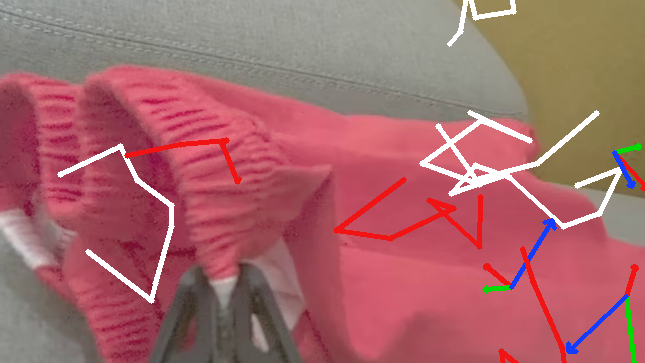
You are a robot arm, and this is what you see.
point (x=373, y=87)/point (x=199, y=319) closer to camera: point (x=199, y=319)
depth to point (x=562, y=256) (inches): 8.7
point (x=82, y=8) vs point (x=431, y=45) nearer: point (x=82, y=8)
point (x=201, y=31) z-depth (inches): 15.3
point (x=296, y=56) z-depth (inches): 16.7
